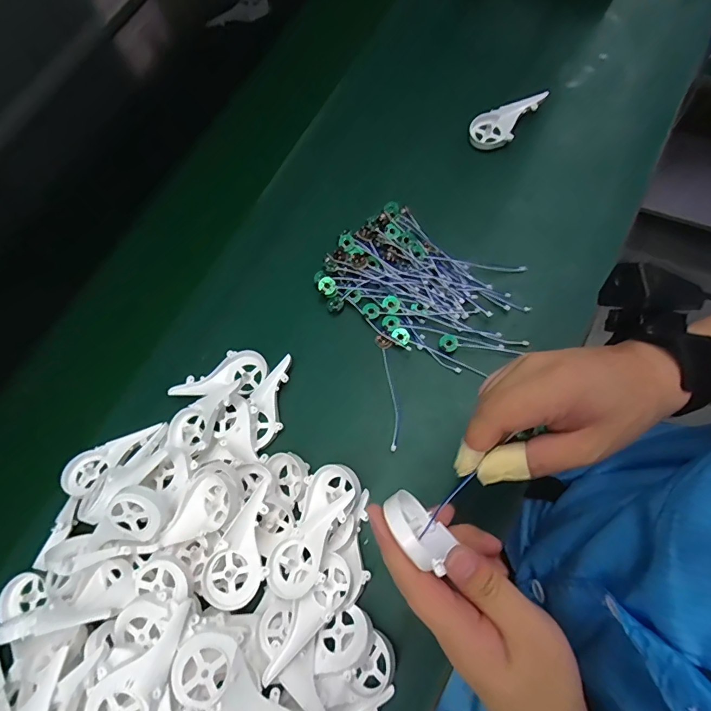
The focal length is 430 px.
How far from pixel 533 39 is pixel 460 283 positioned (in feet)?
1.352

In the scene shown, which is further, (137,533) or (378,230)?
(378,230)

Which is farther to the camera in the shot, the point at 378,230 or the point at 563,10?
the point at 563,10

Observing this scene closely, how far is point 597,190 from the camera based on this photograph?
18.81 inches

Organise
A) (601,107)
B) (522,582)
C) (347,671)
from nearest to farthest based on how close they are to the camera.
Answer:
(347,671)
(522,582)
(601,107)

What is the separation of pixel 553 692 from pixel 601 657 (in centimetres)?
10.7

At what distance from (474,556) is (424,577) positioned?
0.031 m

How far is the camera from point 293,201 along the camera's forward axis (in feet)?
1.702

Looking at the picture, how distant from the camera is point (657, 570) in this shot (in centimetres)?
26.4

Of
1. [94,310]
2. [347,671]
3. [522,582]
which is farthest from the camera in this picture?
[94,310]

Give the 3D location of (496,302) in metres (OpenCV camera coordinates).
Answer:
(0.141, -0.053, 0.430)

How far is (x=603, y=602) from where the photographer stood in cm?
31.4

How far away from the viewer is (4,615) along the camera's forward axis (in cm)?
37.9

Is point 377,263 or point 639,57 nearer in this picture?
point 377,263

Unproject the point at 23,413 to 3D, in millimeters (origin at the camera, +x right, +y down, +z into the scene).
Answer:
(-380, 66, 491)

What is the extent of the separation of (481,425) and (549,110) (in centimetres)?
43.8

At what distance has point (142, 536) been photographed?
342mm

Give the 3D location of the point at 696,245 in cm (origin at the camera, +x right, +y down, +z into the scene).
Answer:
(97.7, -31.6, 123.0)

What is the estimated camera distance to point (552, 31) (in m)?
0.577

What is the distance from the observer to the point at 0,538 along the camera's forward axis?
42.0 centimetres

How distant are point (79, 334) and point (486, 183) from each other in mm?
535

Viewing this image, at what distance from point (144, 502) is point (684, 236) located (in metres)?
1.470

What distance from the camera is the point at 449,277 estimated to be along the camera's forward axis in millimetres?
439
